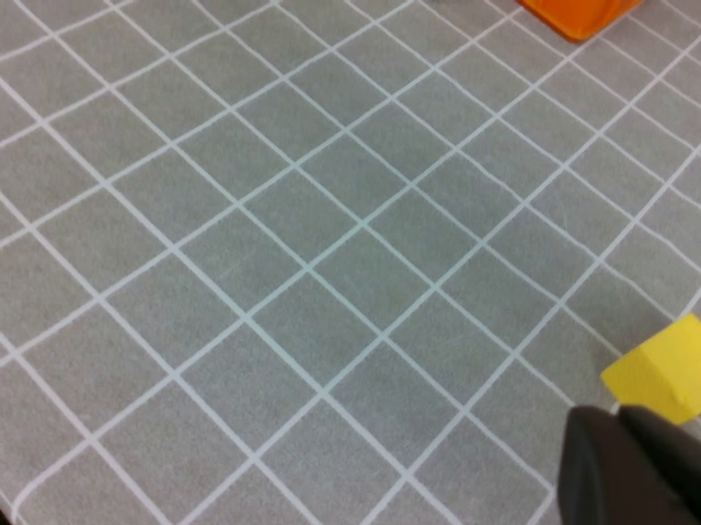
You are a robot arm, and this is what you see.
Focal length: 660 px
**Depth reading at the yellow cube seen at (664, 366)? Use meters.**
In camera coordinates, the yellow cube seen at (664, 366) has a depth of 0.275 metres.

**farther from camera: point (18, 199) than point (470, 50)? Write 1 for yes and 0 for no.**
0

**is point (425, 96) closer than 0.9 metres to the camera
Write 1 for yes and 0 for no.**
1

**camera to point (606, 130) longer than camera to point (104, 455)? Write 1 for yes and 0 for no.**
1

**What is the Euclidean distance between the yellow cube seen at (664, 366) and point (606, 130)? Use meters.**
Straight-line distance, the yellow cube seen at (664, 366) to point (606, 130): 0.178 metres.

**Depth of point (528, 68) from the viewer? Use meters.**
Point (528, 68) appears at a camera distance of 0.416 metres.

**At what distance from the camera does point (94, 62) appear? Use meters.**
Measured from the camera, point (94, 62) is 0.352 metres away.

**Give the 3D distance separating point (470, 50) and point (94, 62). Use meters.**
The distance from point (470, 50) to point (94, 62) is 0.222 metres.

